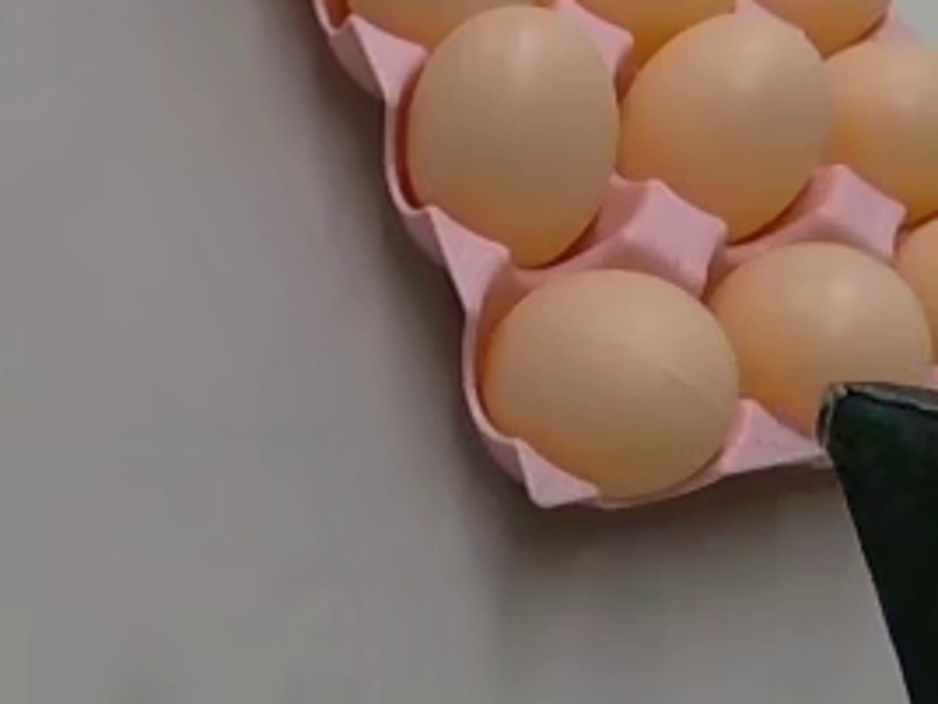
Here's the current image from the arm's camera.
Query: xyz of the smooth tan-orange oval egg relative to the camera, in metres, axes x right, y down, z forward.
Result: (0.047, 0.008, 0.221)
